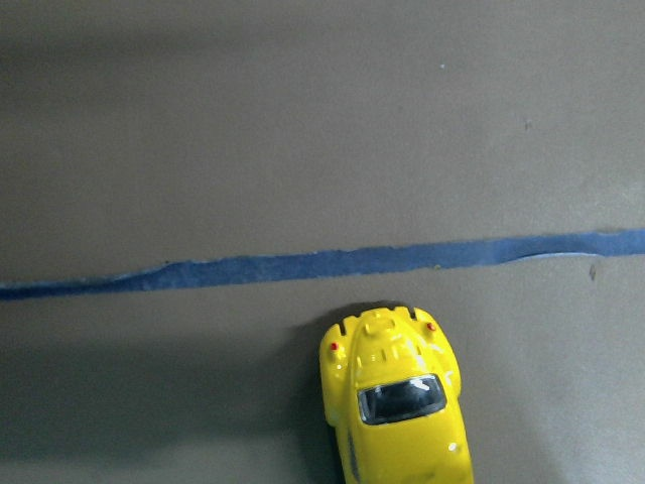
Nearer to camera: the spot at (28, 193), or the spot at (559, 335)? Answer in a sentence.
Of the spot at (28, 193) and the spot at (559, 335), the one in front from the camera's view is the spot at (28, 193).

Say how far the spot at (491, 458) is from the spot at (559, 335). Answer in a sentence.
Measured in 3D, the distance from the spot at (491, 458) to the spot at (559, 335) is 5.6 cm.

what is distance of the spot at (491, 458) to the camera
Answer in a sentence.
In camera coordinates, the spot at (491, 458) has a depth of 18.4 cm.

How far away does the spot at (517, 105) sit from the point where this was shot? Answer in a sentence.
In this image, the depth of the spot at (517, 105) is roughly 16.4 cm.

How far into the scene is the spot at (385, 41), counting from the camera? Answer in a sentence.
The z-distance from the camera to the spot at (385, 41) is 15.6 cm.

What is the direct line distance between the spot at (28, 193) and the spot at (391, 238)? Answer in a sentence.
The actual distance between the spot at (28, 193) and the spot at (391, 238) is close to 12.2 cm.

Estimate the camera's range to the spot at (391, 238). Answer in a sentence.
The distance between the camera and the spot at (391, 238) comes out to 16.7 cm.

